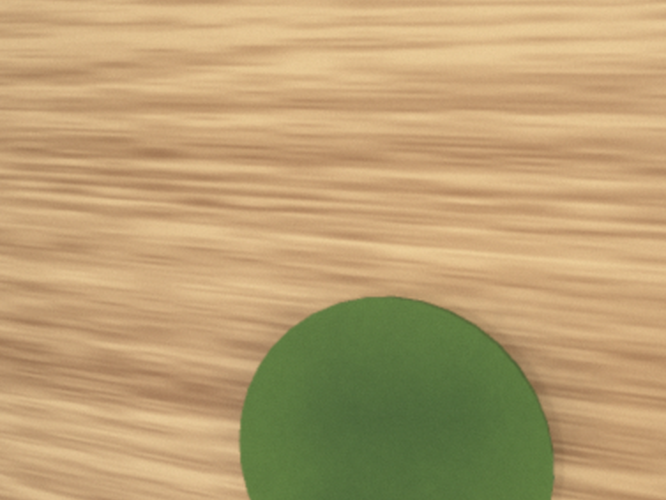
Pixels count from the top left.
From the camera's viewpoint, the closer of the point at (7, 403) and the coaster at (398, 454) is the coaster at (398, 454).
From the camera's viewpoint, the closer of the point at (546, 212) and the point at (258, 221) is the point at (546, 212).
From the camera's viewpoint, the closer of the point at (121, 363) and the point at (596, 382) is the point at (596, 382).
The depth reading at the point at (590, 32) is 0.17 m.
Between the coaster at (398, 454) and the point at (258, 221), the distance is 0.08 m.
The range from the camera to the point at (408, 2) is 0.19 m.
